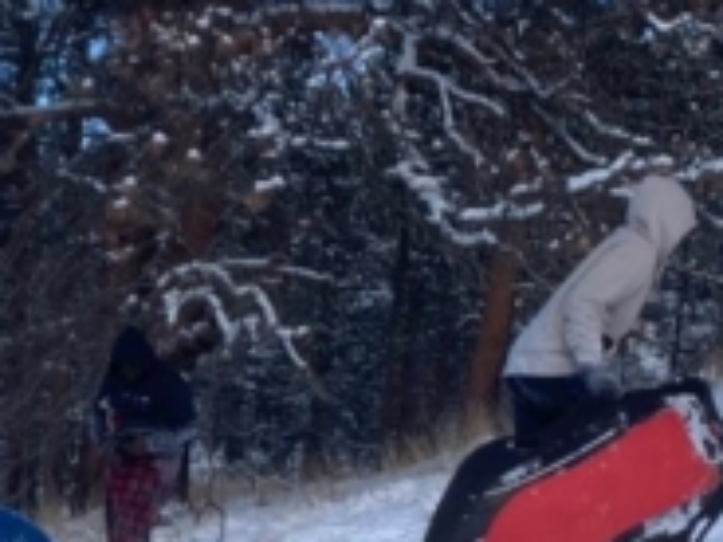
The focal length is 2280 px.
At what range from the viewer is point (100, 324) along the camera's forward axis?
1676 cm

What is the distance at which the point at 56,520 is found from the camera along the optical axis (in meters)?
17.2

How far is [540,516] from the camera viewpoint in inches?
337

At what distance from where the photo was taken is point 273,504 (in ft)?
55.0

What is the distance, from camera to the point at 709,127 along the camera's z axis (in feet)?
61.9

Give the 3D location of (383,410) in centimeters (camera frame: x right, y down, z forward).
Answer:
(27, 184, 3032)

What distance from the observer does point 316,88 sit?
15852 millimetres

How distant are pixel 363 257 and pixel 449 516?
553 inches

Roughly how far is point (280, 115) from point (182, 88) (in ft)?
2.45

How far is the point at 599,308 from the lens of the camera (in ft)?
29.6

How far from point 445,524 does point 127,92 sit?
25.9 ft

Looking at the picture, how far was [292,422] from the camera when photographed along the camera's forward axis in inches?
1249

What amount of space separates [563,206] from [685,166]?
102cm

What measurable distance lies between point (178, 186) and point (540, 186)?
8.30ft

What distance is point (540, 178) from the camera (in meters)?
16.5

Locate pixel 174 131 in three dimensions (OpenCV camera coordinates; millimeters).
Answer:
(-1279, -956, 15671)

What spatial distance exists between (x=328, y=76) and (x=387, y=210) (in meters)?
2.19

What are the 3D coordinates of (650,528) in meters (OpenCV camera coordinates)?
(1.07, 0.97, 8.75)
